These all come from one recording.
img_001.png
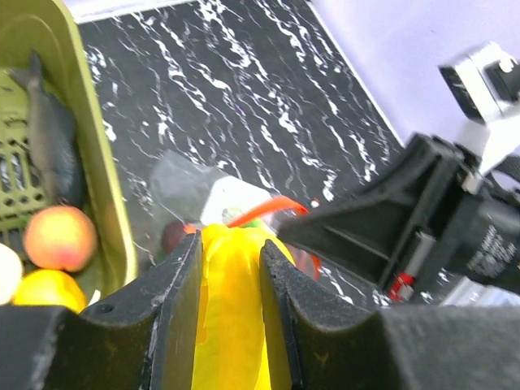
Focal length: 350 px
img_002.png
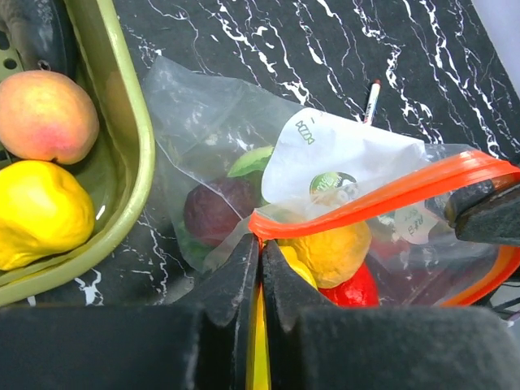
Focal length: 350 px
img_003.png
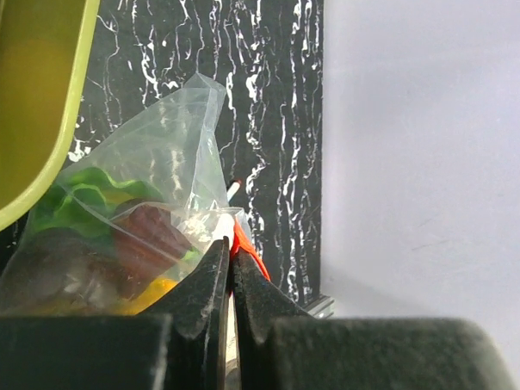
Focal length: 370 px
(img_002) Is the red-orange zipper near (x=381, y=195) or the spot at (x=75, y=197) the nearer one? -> the red-orange zipper near (x=381, y=195)
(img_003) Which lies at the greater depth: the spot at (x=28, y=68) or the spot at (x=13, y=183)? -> the spot at (x=28, y=68)
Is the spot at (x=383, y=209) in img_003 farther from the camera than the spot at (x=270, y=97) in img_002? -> yes
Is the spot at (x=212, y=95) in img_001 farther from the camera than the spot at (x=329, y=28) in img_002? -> yes
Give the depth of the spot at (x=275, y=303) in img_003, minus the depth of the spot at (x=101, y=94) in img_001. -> -42.5 cm
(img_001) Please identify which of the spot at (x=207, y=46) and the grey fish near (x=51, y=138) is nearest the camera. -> the grey fish near (x=51, y=138)
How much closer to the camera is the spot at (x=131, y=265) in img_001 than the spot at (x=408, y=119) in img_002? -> 20.8 cm
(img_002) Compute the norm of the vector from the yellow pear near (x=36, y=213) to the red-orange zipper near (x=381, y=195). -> 22.9 cm
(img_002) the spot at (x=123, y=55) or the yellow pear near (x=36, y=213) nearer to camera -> the spot at (x=123, y=55)
